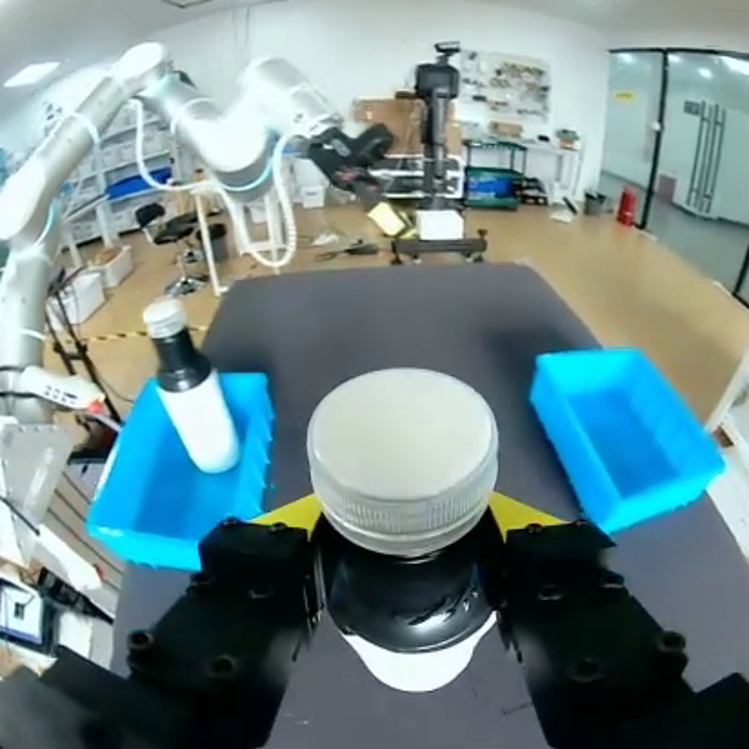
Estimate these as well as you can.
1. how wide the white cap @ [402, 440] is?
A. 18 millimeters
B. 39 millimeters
B
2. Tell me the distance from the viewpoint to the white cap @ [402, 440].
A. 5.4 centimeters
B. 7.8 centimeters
B
